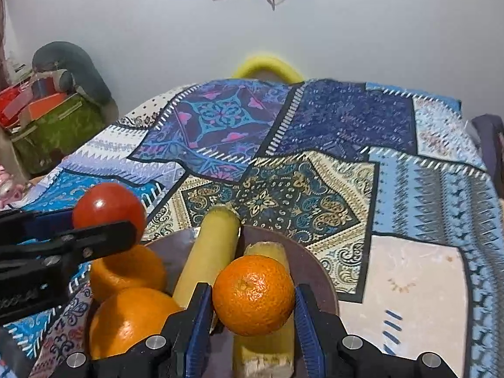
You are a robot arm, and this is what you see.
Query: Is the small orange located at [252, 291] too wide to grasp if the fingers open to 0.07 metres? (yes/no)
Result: no
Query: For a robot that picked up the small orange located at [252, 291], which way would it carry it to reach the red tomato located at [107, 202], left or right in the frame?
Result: left
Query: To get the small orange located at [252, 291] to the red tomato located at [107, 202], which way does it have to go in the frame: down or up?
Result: up
